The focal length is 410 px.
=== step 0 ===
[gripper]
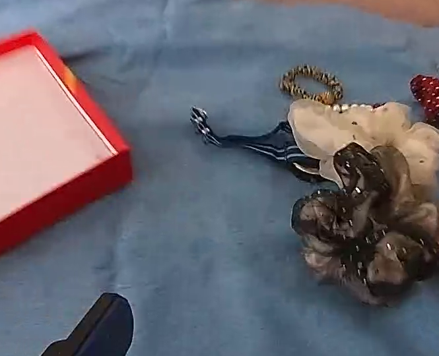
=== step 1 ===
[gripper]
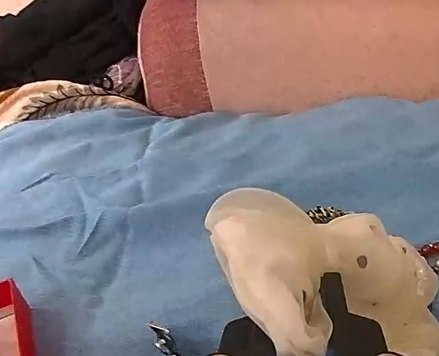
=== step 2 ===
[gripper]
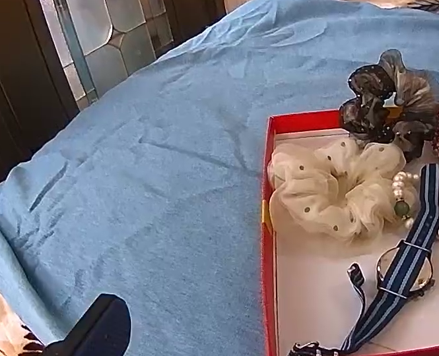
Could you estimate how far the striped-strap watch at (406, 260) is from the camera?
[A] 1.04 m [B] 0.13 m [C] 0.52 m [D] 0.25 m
D
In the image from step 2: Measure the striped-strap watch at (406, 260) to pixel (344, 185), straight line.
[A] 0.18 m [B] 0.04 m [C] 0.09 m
C
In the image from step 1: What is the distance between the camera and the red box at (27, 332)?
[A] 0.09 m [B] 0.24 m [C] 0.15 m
B
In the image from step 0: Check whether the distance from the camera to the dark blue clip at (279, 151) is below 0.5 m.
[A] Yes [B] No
A
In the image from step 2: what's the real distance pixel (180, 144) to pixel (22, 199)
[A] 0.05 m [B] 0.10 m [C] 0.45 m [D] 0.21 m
D
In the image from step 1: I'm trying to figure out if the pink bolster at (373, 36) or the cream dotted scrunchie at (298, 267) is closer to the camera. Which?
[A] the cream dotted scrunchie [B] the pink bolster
A
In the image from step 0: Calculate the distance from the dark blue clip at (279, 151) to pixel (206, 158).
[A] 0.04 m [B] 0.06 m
B
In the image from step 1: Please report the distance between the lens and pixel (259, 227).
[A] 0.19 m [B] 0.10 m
B
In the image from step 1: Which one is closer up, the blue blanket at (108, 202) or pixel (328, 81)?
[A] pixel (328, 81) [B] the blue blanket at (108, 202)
B
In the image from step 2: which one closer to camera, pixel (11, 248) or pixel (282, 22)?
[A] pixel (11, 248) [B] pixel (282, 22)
A
